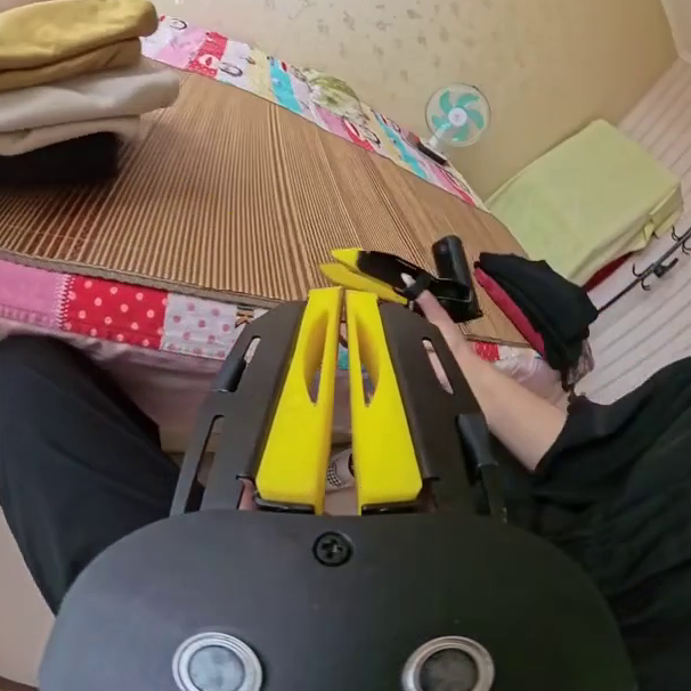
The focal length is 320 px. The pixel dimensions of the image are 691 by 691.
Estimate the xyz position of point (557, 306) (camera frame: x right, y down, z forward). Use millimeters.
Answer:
(655, -102, 867)

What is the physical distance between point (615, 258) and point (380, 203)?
234.8cm

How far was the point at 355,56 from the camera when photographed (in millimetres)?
1358

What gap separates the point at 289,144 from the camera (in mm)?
766

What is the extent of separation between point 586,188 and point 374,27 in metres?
1.982

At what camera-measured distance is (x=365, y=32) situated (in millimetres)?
1240

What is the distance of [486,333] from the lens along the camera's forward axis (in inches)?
29.59

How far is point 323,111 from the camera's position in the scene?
1.180 metres

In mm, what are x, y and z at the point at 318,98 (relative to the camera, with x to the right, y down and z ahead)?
(-131, -1156, 1230)

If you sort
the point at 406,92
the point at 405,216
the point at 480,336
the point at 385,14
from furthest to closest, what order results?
the point at 406,92 → the point at 385,14 → the point at 405,216 → the point at 480,336

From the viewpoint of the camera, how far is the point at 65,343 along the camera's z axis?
29.5cm

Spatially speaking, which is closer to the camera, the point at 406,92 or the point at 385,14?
the point at 385,14

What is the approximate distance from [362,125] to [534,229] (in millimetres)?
1732

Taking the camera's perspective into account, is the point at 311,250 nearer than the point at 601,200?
Yes

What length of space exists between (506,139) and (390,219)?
204.7cm

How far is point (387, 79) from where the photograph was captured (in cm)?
150.6

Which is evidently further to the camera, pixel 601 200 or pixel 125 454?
pixel 601 200

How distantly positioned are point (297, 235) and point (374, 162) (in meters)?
0.737

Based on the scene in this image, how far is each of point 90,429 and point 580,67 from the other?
320.4 centimetres

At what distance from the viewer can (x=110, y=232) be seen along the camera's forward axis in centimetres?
33.2

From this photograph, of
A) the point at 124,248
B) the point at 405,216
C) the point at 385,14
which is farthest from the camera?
the point at 385,14

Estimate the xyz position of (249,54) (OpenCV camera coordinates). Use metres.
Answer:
(-0.490, -1.411, 1.120)

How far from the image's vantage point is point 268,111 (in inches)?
32.55
